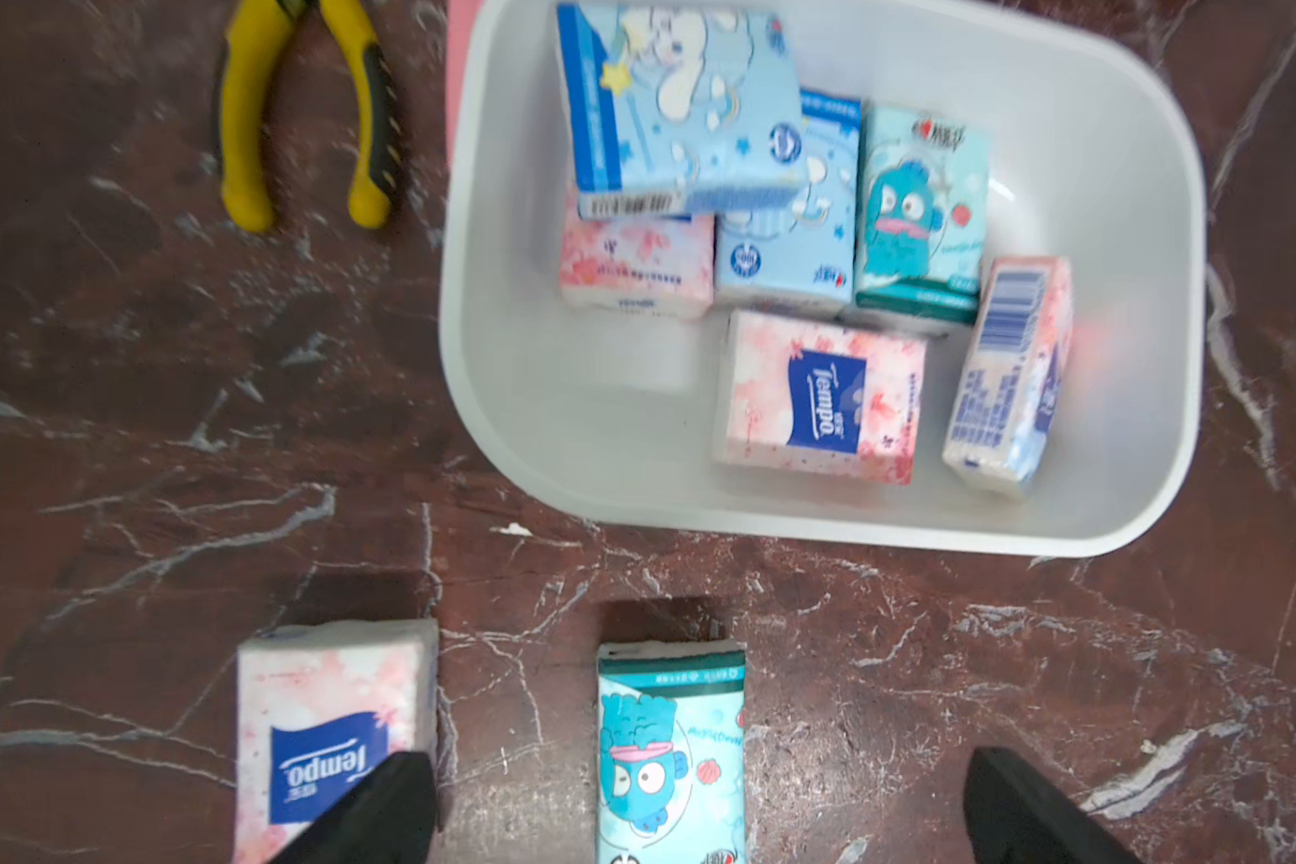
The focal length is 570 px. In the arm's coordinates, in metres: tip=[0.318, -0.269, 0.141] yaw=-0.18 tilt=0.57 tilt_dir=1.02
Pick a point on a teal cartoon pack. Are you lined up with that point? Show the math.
Teal cartoon pack: at (668, 688)
Spot straight below the gripper: (624, 612)
Gap right in the picture ~ 0.013 m
Gap up in the picture ~ -0.020 m
Picture right, in the arm's axes = (cos(yaw), sin(yaw)) = (cos(-0.18), sin(-0.18)) = (0.984, -0.179)
Picture up, in the arm's axes = (-sin(yaw), cos(yaw)) = (0.179, 0.984)
Move = gap right * picture right + gap up * picture up = 0.013 * (0.984, -0.179) + (-0.020) * (0.179, 0.984) = (0.009, -0.022) m
Target = tip + move = (0.318, -0.269) + (0.009, -0.022) = (0.327, -0.291) m
Length of the move = sqrt(0.009**2 + (-0.022)**2) = 0.024 m
Lined up (within 0.02 m)? 0.024 >= 0.02, so no
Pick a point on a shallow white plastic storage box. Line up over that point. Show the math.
Shallow white plastic storage box: at (585, 395)
Spot straight below the gripper: (624, 612)
Gap right in the picture ~ -0.015 m
Gap up in the picture ~ 0.079 m
Picture right, in the arm's axes = (cos(yaw), sin(yaw)) = (cos(-0.18), sin(-0.18)) = (0.984, -0.179)
Picture up, in the arm's axes = (-sin(yaw), cos(yaw)) = (0.179, 0.984)
Move = gap right * picture right + gap up * picture up = -0.015 * (0.984, -0.179) + 0.079 * (0.179, 0.984) = (-0.001, 0.080) m
Target = tip + move = (0.318, -0.269) + (-0.001, 0.080) = (0.317, -0.189) m
Length of the move = sqrt((-0.001)**2 + 0.080**2) = 0.080 m
Lined up already (within 0.02 m)? 0.080 >= 0.02, so no
